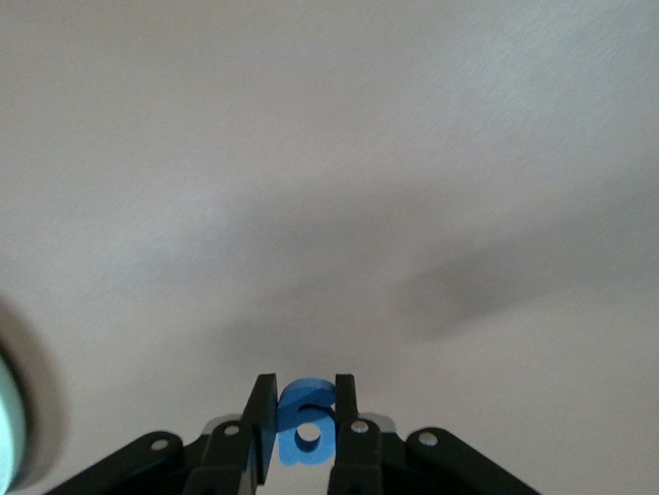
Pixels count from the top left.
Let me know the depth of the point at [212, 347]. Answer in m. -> roughly 0.258 metres
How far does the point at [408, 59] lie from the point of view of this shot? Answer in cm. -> roughly 19.7 centimetres
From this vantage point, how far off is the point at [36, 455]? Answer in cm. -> roughly 31.2 centimetres
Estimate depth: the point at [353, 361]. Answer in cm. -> roughly 24.0 centimetres
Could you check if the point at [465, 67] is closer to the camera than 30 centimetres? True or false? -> true
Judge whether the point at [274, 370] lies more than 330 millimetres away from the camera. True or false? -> false
